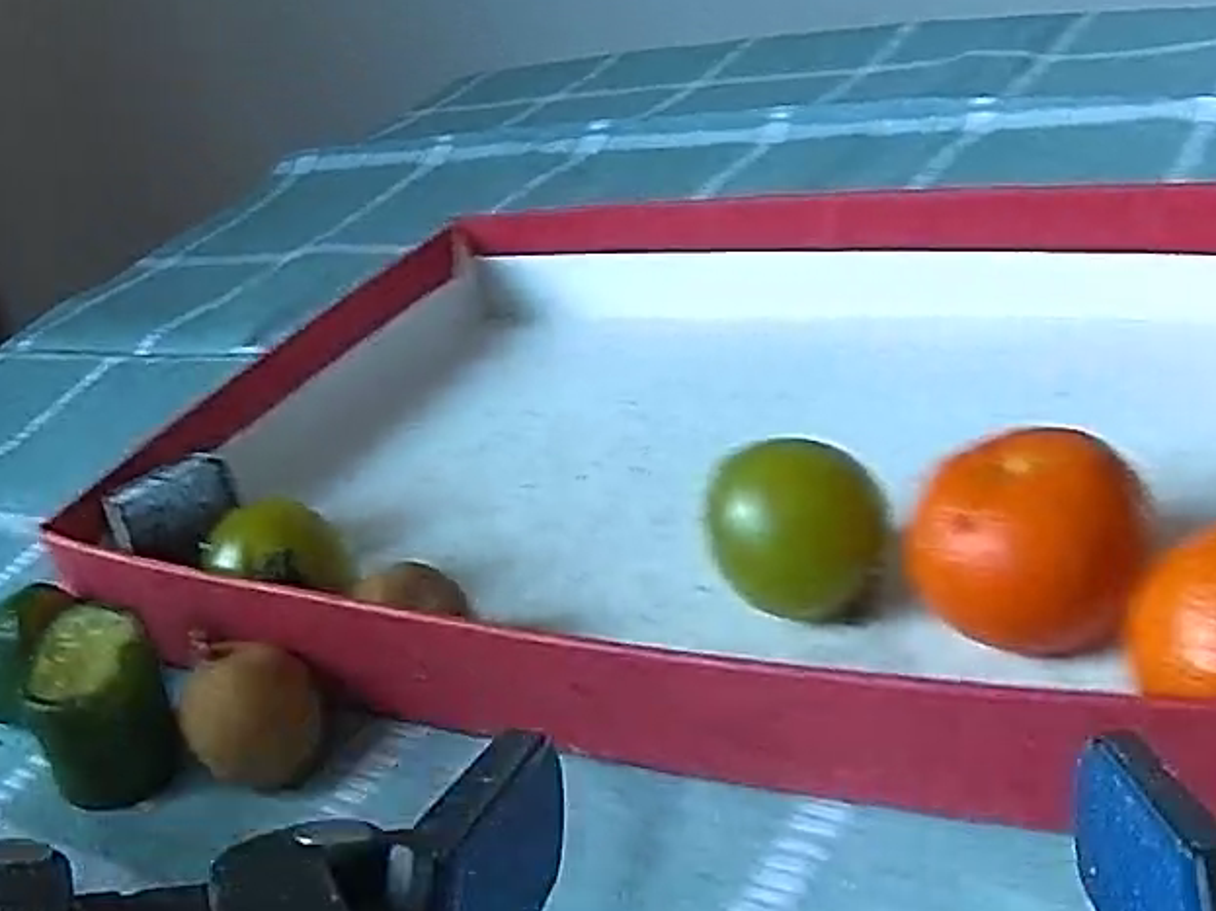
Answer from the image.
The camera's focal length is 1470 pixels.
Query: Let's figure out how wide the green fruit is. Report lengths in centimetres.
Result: 3.6
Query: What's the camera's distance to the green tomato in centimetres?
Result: 29.2
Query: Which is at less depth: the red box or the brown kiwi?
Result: red box
